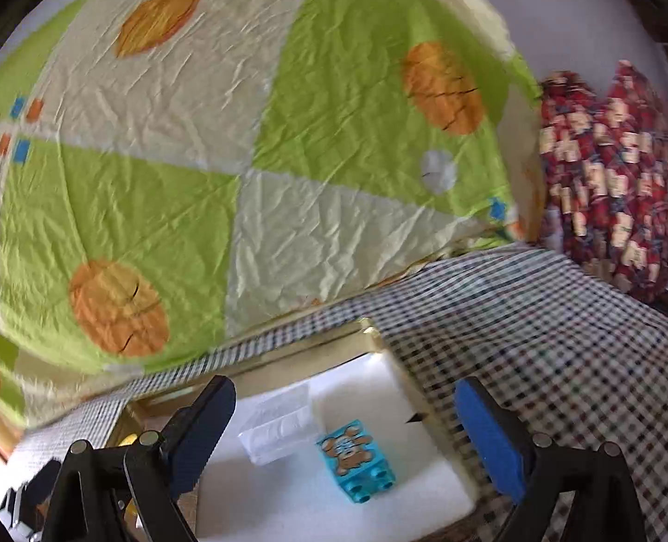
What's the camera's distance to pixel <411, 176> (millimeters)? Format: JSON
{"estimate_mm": 362}
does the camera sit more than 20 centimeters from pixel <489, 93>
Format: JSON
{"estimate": true}
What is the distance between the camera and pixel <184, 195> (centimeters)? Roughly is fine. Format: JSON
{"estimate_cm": 30}
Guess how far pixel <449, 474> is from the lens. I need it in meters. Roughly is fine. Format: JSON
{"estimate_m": 0.12}
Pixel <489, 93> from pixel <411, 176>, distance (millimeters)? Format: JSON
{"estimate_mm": 248}
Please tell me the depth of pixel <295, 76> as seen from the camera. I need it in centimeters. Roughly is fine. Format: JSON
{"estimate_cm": 29}
